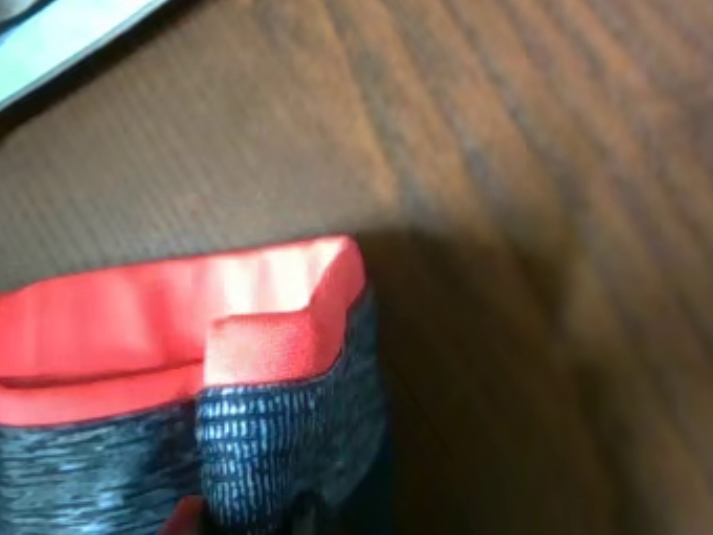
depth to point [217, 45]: 0.19 m
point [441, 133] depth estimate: 0.18 m
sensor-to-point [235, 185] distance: 0.19 m
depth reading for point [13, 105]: 0.19 m
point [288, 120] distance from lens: 0.19 m
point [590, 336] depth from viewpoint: 0.18 m
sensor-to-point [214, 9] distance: 0.19 m
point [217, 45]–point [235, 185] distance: 0.04 m
